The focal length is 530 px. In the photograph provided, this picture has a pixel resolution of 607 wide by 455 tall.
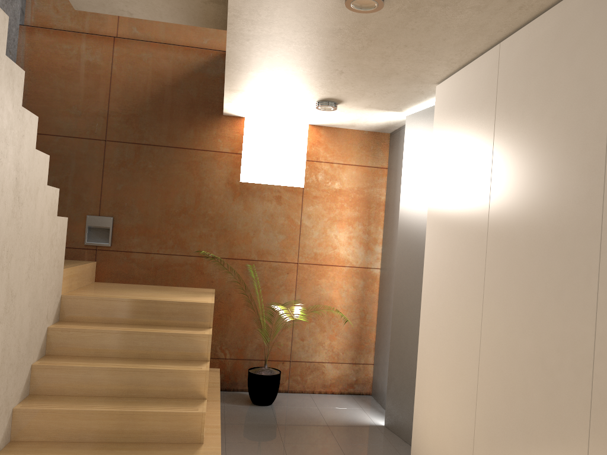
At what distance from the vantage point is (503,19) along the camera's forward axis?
8.06ft

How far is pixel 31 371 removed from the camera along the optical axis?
315 centimetres

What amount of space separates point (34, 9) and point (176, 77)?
4.51 ft

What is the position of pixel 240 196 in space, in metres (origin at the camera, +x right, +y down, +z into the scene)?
(-0.58, -0.28, 4.85)

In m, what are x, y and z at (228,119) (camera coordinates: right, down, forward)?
(-0.69, -0.99, 4.84)

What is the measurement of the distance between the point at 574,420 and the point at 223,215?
3.47 m

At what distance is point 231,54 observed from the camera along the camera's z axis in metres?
3.21

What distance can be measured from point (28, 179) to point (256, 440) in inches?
89.8

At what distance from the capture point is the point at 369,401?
4.82m

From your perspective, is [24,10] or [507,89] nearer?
[507,89]

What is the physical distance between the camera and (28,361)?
3.08 metres

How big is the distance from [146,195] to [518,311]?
11.2ft

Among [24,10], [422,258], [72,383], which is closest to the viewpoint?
[72,383]

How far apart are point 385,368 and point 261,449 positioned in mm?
1544

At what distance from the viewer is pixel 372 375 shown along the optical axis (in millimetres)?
5033

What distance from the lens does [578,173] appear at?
201 centimetres

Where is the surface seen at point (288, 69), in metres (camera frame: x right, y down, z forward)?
(-0.09, -1.02, 3.39)

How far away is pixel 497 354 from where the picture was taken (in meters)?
2.49

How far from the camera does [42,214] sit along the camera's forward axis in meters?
3.13

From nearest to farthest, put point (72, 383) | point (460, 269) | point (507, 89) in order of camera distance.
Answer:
point (507, 89), point (460, 269), point (72, 383)

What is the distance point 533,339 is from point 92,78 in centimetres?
415

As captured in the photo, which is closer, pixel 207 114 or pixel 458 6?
pixel 458 6

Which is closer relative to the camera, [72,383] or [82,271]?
[72,383]
